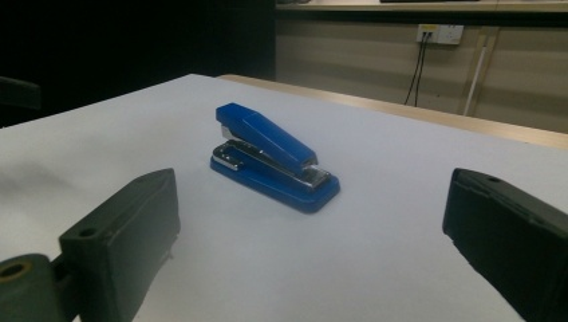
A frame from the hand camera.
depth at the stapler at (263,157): 0.27 meters
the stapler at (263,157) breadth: 0.06 meters
